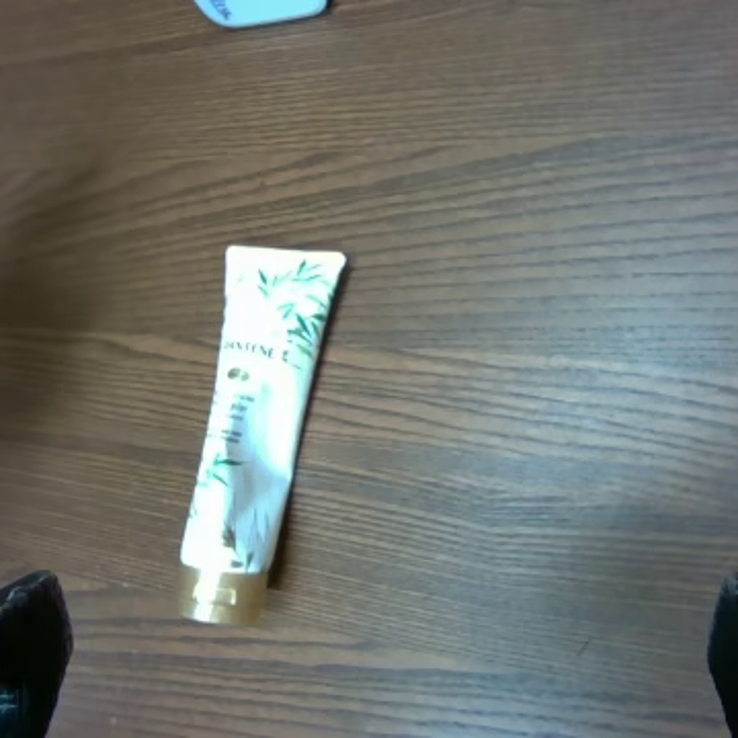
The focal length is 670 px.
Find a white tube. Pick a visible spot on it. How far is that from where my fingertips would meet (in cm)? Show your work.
Where the fingertips would meet: at (383, 609), depth: about 9.5 cm
White tube: at (279, 279), depth: about 38.7 cm
Ahead = object depth - fingertip depth = 38.7 - 9.5 = 29.2 cm
Right of the fingertips: about -6.1 cm
Down from the fingertips: about -8.5 cm
Total distance = sqrt(ahead^2 + right^2 + down^2) = sqrt(29.2^2 + (-6.1)^2 + (-8.5)^2) = 31.0 cm
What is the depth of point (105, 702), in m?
0.42
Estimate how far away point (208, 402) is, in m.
0.42
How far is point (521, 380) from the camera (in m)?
0.36
